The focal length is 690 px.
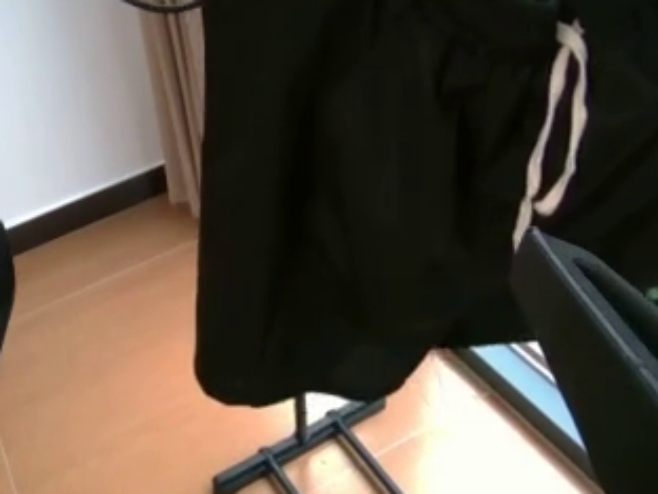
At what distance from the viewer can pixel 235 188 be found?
0.539m

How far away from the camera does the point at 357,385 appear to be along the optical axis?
661mm

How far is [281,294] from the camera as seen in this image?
60.6 centimetres

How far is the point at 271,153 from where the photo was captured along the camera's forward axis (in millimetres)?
519

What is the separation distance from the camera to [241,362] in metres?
0.625

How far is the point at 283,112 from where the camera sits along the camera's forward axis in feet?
1.653
